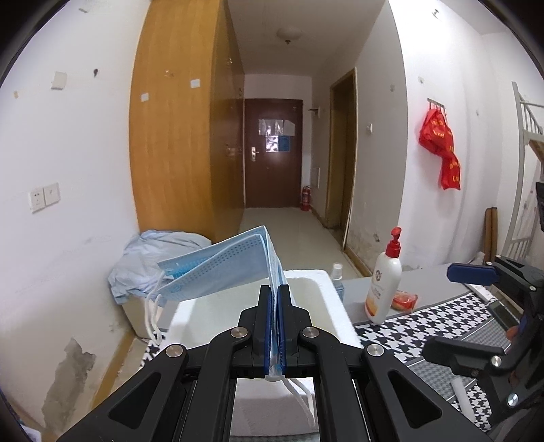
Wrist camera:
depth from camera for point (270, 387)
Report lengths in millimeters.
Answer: Close to 124 mm.
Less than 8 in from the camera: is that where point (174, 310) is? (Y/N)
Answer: N
